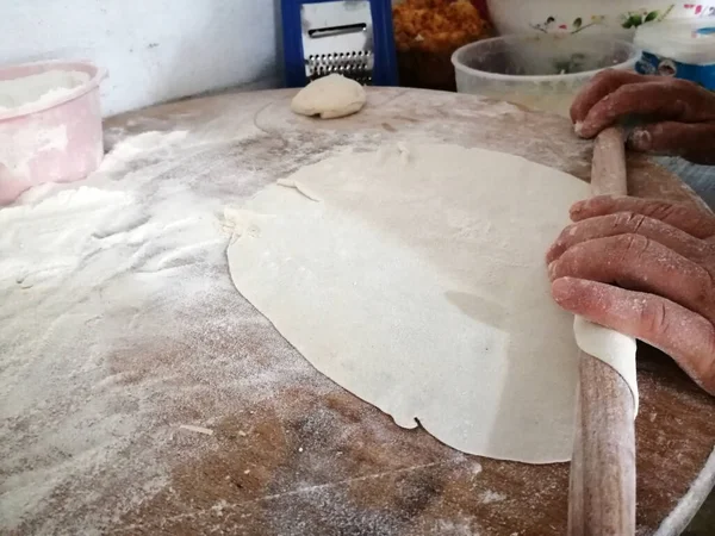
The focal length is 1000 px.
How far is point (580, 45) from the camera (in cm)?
137.6
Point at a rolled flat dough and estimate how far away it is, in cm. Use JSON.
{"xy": [424, 291], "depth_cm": 92.8}
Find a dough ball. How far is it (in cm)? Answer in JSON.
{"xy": [330, 98], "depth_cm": 124.9}
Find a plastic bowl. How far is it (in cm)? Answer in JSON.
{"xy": [538, 68], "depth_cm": 141.6}
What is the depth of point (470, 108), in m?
1.255
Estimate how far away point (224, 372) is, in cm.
87.6
